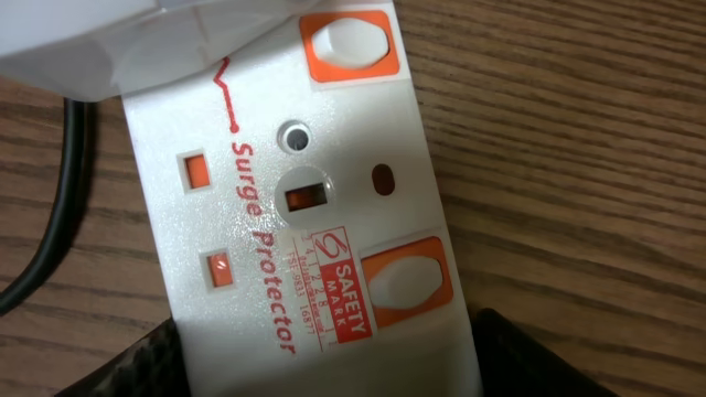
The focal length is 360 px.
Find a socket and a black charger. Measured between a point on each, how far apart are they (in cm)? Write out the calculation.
Socket: at (320, 221), depth ≈ 7.7 cm
Black charger: at (61, 189), depth ≈ 10.2 cm
Offset across the image ≈ 7.7 cm
Depth offset = 10.2 − 7.7 = 2.5 cm
Distance = √(offset across the image² + depth offset²) = √(7.7² + 2.5²) = 8.1 cm
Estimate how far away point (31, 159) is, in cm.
10.4
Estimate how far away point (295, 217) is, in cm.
7.6
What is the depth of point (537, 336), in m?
0.103
